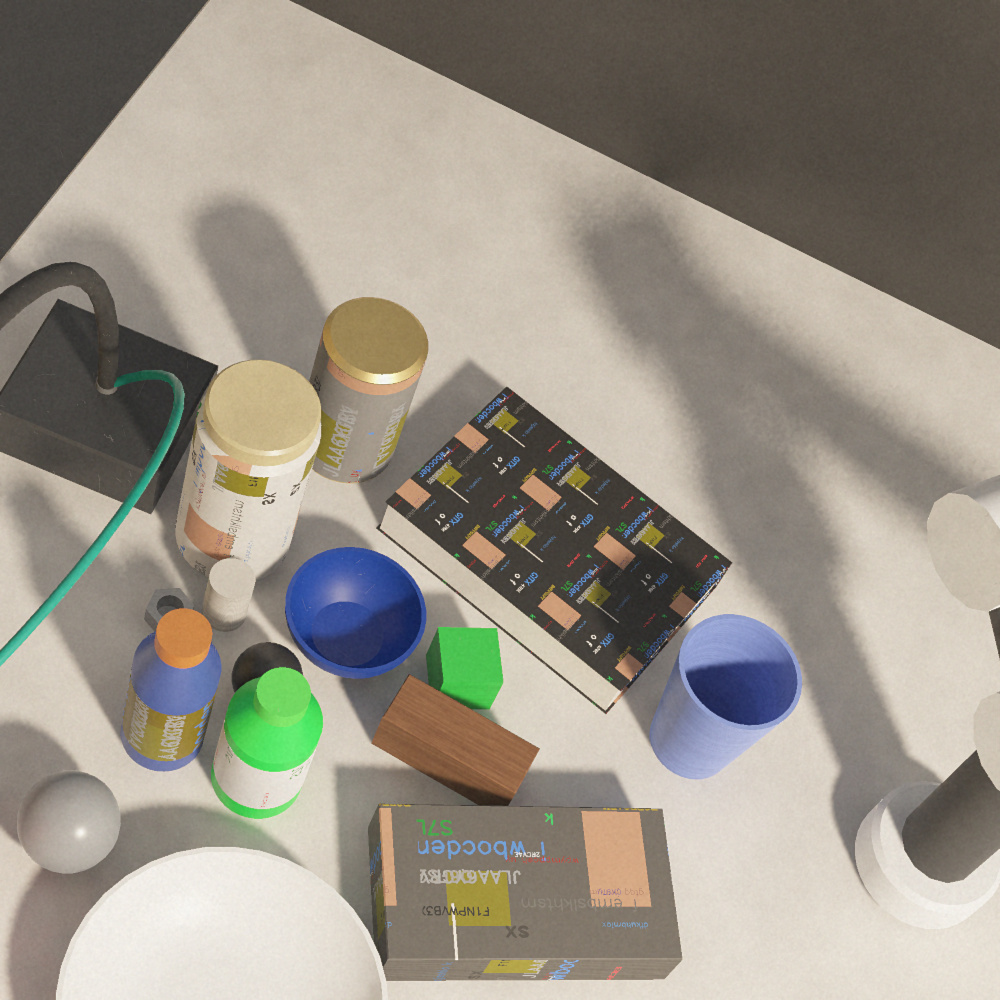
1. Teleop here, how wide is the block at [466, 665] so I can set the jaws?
5 cm
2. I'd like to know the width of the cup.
7 cm
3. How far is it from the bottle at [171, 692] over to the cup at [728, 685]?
36 cm
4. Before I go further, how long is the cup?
11 cm
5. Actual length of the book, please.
19 cm
